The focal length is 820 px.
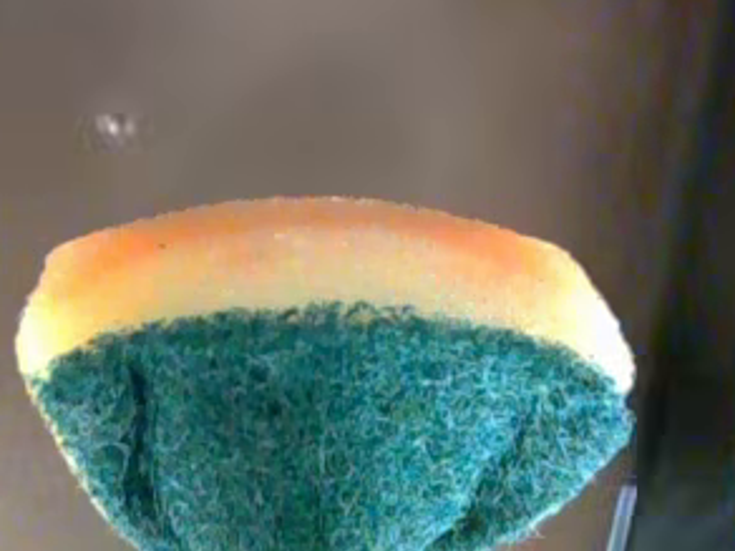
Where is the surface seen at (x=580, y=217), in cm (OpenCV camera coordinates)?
(4.3, -1.1, 17.0)

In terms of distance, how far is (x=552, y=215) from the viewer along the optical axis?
16.9 centimetres

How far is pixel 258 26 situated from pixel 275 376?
107 millimetres

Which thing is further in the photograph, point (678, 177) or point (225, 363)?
point (678, 177)

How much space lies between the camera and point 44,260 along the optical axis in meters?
0.162

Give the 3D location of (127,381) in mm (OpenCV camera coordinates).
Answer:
(-22, 9, 71)

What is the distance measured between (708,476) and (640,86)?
7.7 cm

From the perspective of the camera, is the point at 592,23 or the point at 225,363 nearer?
the point at 225,363

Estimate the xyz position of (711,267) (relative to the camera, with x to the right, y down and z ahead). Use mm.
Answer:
(66, -1, 162)

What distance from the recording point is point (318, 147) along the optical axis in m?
0.164

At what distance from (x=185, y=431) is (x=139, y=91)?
10.4 cm

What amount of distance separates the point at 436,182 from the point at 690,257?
0.174ft

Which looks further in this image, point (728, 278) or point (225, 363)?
point (728, 278)

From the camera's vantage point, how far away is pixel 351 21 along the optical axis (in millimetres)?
161

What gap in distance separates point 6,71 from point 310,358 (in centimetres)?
11.8

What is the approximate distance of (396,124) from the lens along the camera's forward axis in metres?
0.164

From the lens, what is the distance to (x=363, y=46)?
0.162m

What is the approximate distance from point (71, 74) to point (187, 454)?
4.30 inches

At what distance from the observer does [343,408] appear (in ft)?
0.232

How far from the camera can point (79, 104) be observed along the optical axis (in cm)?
15.8

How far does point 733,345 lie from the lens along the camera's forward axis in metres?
0.153
